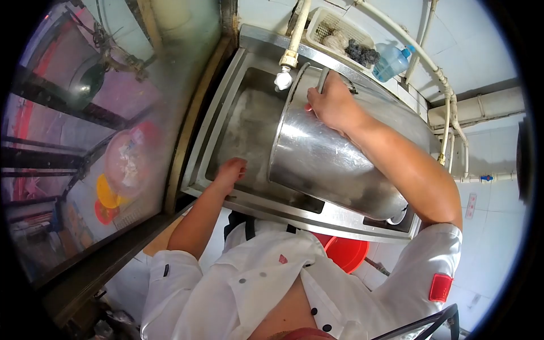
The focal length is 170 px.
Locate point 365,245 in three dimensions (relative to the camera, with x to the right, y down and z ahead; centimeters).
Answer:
(85.0, 71.1, 118.1)

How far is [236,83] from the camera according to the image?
656mm

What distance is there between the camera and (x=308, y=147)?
1.219 feet

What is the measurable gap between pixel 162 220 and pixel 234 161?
0.316 meters

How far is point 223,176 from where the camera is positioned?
495 millimetres

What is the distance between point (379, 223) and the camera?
0.787 meters

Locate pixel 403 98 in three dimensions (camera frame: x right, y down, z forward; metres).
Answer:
(0.734, -0.343, 0.668)

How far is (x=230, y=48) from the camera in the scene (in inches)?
27.21

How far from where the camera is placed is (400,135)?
0.625ft

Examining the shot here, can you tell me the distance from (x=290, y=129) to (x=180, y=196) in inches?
18.74

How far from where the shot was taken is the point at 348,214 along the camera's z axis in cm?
71.9

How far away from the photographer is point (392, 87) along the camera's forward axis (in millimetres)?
661

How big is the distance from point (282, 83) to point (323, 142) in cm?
16.1

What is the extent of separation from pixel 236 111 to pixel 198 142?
29.1cm

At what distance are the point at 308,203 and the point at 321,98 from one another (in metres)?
0.709

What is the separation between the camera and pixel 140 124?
0.819m

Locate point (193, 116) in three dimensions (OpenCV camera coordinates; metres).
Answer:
(-0.263, -0.163, 0.574)
